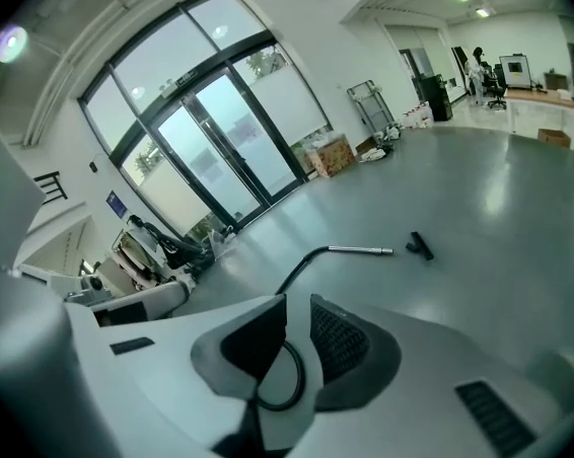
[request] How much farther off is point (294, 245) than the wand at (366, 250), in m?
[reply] about 0.54 meters
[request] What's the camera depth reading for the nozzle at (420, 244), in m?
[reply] about 0.73 meters
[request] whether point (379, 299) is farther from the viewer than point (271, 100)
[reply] no
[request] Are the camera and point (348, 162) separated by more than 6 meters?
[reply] no
